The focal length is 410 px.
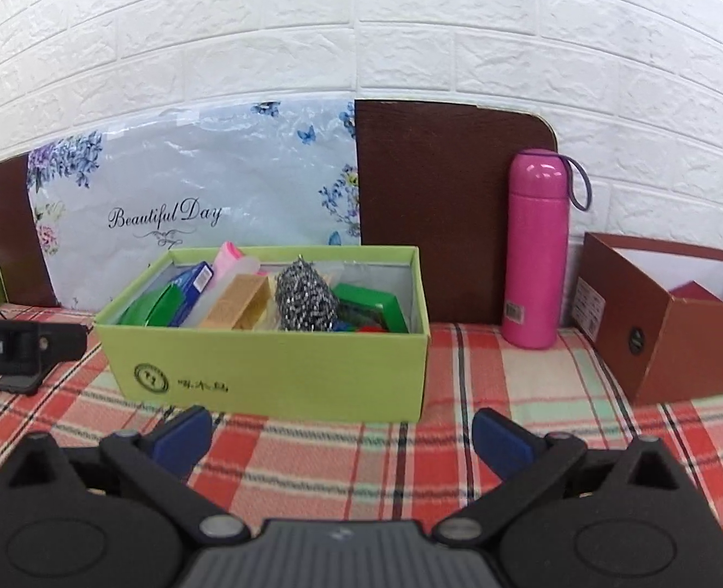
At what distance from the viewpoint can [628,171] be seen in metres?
0.388

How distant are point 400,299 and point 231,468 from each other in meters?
0.241

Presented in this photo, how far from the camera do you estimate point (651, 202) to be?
397 mm

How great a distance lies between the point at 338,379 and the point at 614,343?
271 mm

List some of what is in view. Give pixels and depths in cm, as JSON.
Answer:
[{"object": "light green box", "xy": [274, 371], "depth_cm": 29.2}, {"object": "steel scourer", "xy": [304, 297], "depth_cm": 29.6}, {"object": "pink bottle", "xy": [536, 251], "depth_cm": 36.1}, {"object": "brown open box", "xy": [677, 312], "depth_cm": 25.3}, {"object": "wooden block", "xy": [241, 300], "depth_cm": 31.6}]

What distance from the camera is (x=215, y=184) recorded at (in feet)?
1.376

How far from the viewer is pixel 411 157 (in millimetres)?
394

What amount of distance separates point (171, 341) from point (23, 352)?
193 mm

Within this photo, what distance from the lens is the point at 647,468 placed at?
7.0 centimetres

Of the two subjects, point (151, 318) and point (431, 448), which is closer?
point (431, 448)

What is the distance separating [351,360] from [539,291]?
0.209m

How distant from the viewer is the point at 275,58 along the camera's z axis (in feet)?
1.247

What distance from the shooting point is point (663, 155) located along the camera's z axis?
37.1 centimetres

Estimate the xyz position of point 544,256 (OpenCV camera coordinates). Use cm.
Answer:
(17.4, -3.7, 36.0)

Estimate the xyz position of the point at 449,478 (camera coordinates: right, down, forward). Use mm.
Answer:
(64, 129, 262)

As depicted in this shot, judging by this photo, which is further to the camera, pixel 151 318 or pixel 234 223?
pixel 234 223

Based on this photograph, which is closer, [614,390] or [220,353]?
[220,353]

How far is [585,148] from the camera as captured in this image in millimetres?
386
